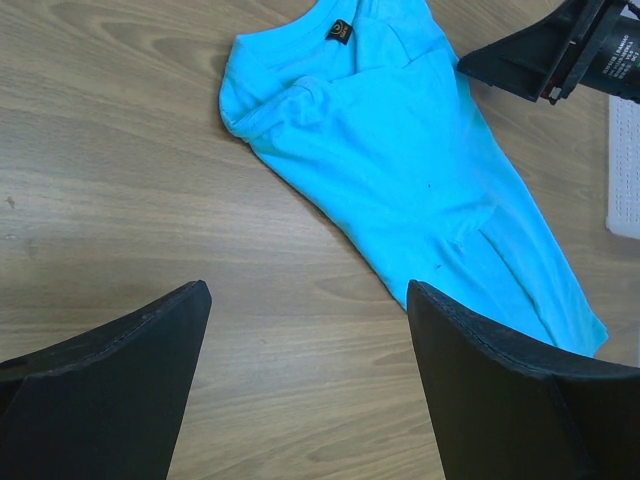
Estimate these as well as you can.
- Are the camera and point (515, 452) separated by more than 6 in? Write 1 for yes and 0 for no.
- 0
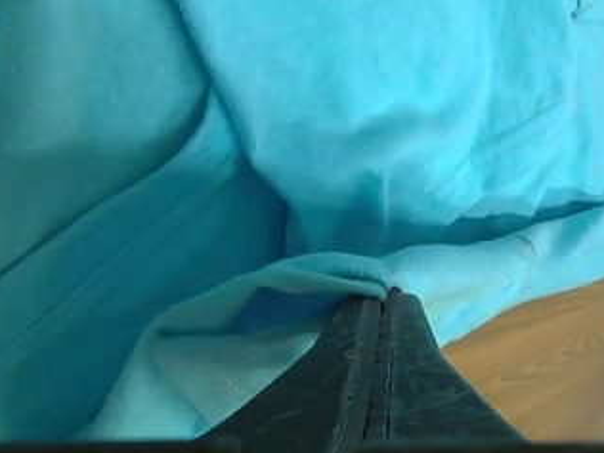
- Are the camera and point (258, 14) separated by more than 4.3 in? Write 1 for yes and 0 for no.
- 1
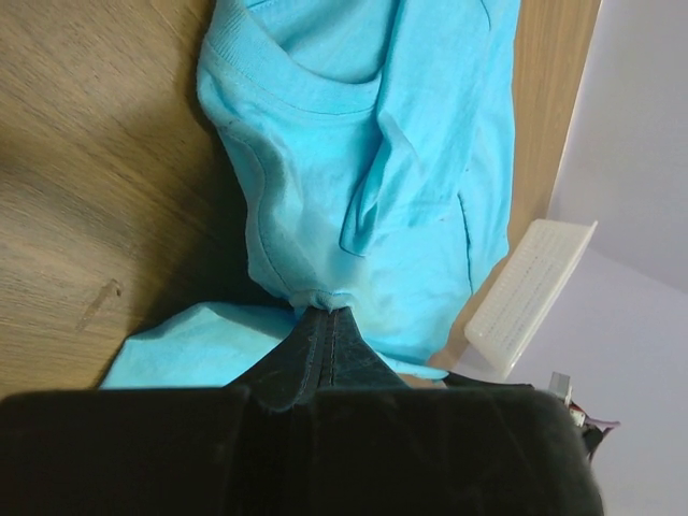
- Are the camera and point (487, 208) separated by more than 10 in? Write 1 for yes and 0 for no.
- 1
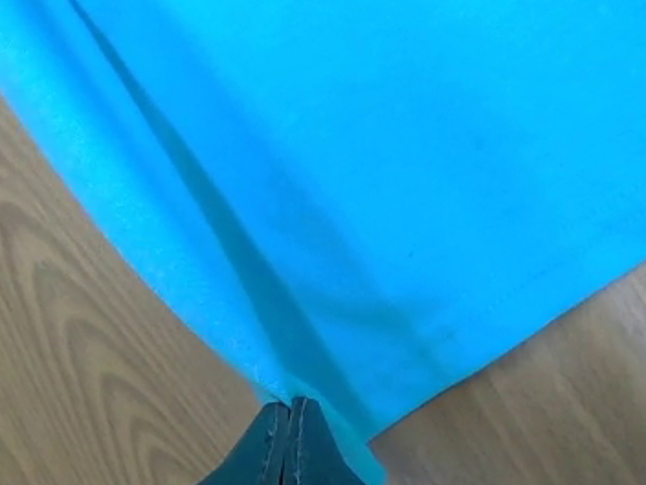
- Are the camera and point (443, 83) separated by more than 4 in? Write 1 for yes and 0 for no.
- 1
